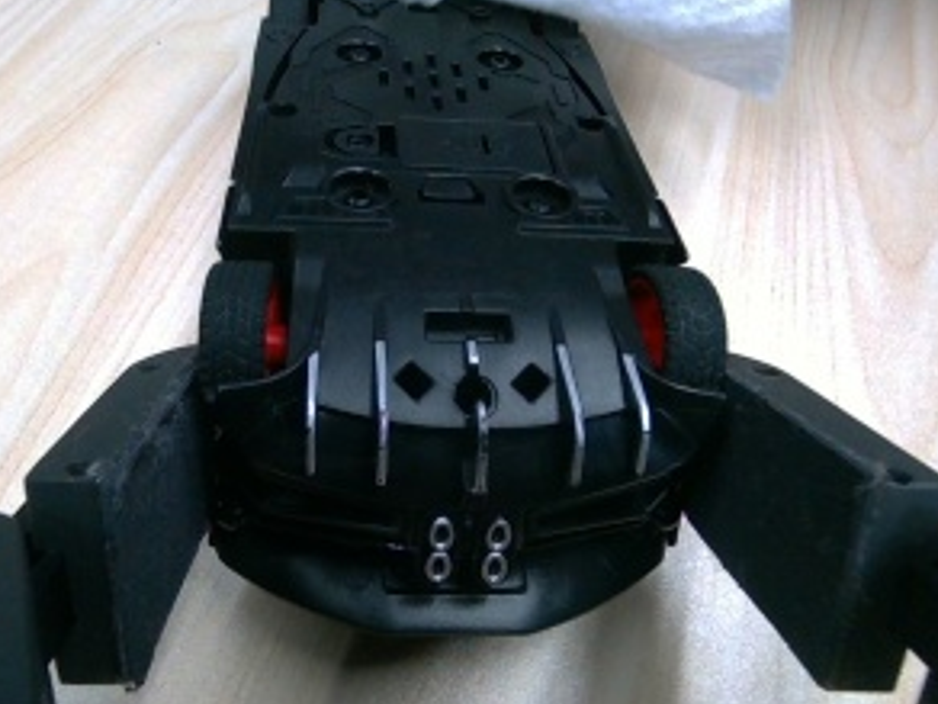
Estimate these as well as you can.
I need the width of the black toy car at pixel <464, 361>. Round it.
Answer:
~6cm
